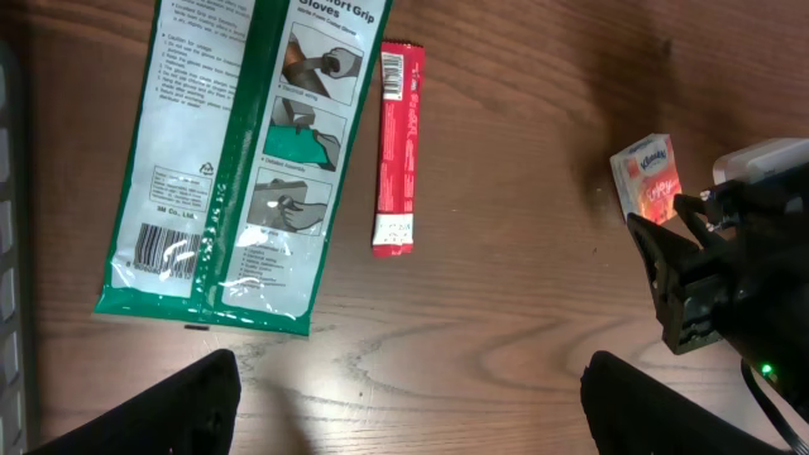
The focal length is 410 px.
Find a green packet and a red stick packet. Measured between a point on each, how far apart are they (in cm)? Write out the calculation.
Green packet: pixel (240, 152), depth ~ 26.5 cm
Red stick packet: pixel (402, 54), depth ~ 29.3 cm
Difference in the image plane ~ 12.8 cm
Depth difference = 29.3 - 26.5 = 2.8 cm
Total distance = sqrt(difference in the image plane**2 + depth difference**2) = sqrt(12.8**2 + 2.8**2) = 13.1 cm
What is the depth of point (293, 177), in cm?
27.8
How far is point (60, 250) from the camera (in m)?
0.26
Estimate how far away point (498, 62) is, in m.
0.32
